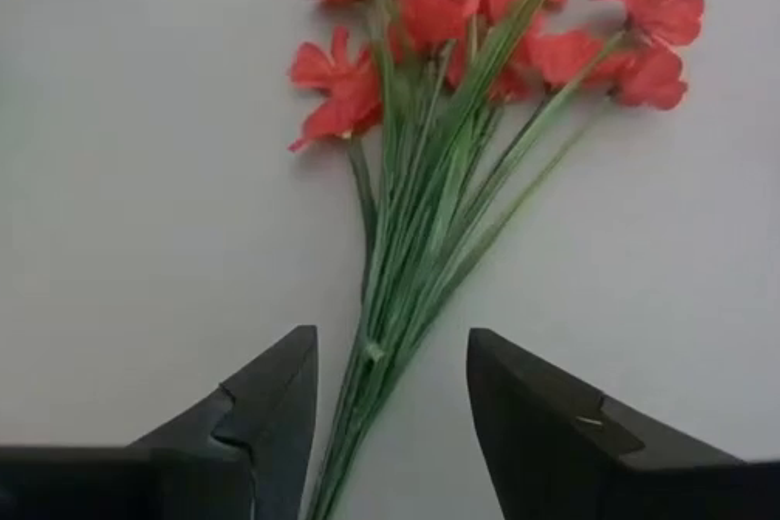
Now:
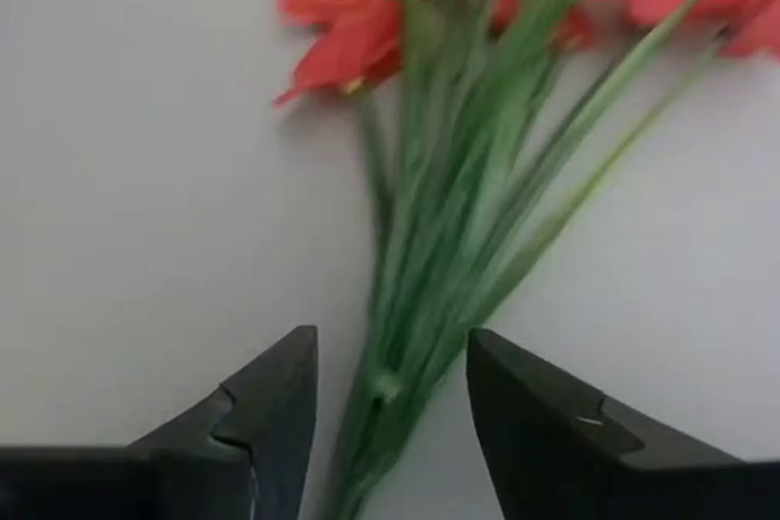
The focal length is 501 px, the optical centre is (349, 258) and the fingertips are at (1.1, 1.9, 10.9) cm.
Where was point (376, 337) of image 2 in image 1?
[365, 317]
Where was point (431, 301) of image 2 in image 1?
[404, 289]
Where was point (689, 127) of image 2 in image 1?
[593, 158]
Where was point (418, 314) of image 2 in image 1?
[396, 299]
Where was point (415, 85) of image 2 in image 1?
[392, 131]
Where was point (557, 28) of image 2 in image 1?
[493, 89]
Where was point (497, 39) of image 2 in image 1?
[450, 98]
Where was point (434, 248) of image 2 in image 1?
[405, 252]
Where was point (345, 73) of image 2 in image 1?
[341, 125]
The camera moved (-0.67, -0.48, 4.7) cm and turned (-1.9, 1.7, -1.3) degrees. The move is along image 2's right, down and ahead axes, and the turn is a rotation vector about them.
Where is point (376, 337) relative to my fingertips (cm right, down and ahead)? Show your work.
Same point in image 1: (365, 317)
Lens distortion: small
Without the rotation = (365, 317) rotated by (1.9, -1.7, 1.3) degrees = (349, 300)
Shift in y = 300 - 337 = -37 px
Pixels from centre = 300 - 258 = 42 px
Depth = (focal length × move down - pixels from centre × move ahead) / shift = (501 × (-0.48) - 42 × 4.7) / (-37) = (-240.48 - 197.4) / (-37) = -437.88 / (-37) = 11.8 cm
Right of the camera = (x - centre x) × depth / focal length = (376 - 349) × 11.8 / 501 = 0.6 cm
Down from the camera = (y - centre y) × depth / focal length = (337 - 258) × 11.8 / 501 = 1.9 cm
From the fingertips = (right, down, depth) - fingertips = (0.6, 1.9, 11.8) - (1.1, 1.9, 10.9) = (-0.5, 0.0, 0.9) cm
Between the fingers? maybe
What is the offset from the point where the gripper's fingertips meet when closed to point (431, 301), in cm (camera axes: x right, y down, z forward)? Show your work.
Same point in image 1: (404, 289)
Lens distortion: small
Without the rotation = (404, 289) rotated by (1.9, -1.7, 1.3) degrees = (388, 273)
Shift in x = 388 - 431 = -43 px
Pixels from centre = 388 - 349 = 39 px
Depth = (focal length × move right - pixels from centre × move ahead) / shift = (501 × (-0.67) - 39 × 4.7) / (-43) = (-335.67 - 183.3) / (-43) = -518.97 / (-43) = 12.1 cm
Right of the camera = (x - centre x) × depth / focal length = (431 - 349) × 12.1 / 501 = 2.0 cm
Down from the camera = (y - centre y) × depth / focal length = (301 - 258) × 12.1 / 501 = 1.0 cm
From the fingertips = (right, down, depth) - fingertips = (2.0, 1.0, 12.1) - (1.1, 1.9, 10.9) = (0.9, -0.9, 1.2) cm
Between the fingers? maybe
